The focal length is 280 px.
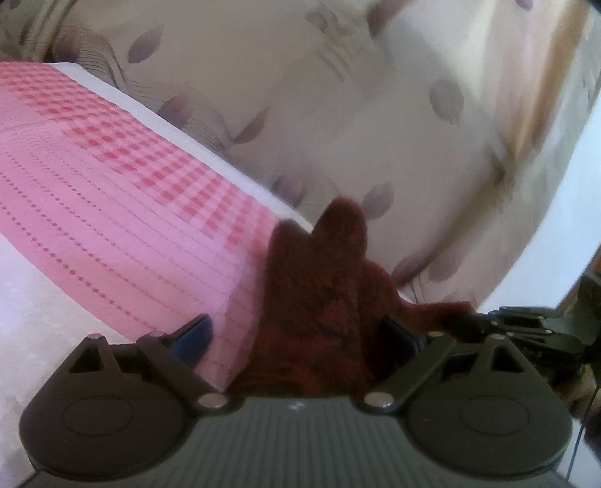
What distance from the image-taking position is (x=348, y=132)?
42.9 cm

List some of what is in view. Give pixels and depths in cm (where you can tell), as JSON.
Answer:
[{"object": "dark maroon fuzzy cloth", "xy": [319, 296]}, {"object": "white wall", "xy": [580, 186]}, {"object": "pink checked bedspread", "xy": [110, 209], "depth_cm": 16.8}]

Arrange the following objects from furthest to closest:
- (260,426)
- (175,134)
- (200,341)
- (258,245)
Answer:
1. (175,134)
2. (258,245)
3. (200,341)
4. (260,426)

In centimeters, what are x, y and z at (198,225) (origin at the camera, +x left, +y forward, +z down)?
(9.0, 23.8, -1.7)

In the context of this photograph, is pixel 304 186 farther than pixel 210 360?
Yes

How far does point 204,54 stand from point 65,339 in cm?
48.2

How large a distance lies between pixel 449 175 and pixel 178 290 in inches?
19.06

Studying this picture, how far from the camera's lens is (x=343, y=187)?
1.536 feet

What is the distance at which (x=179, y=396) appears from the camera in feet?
0.20

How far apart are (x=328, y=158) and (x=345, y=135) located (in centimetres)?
4.9

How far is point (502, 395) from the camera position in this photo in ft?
0.16

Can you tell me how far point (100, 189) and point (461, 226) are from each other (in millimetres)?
565

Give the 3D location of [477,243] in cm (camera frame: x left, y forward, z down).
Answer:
(-35.8, 49.3, -0.3)

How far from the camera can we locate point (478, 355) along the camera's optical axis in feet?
0.24

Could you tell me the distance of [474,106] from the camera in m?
0.40

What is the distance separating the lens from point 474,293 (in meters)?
0.57

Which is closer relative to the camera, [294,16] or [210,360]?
[210,360]

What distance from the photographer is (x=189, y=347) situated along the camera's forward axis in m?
0.10
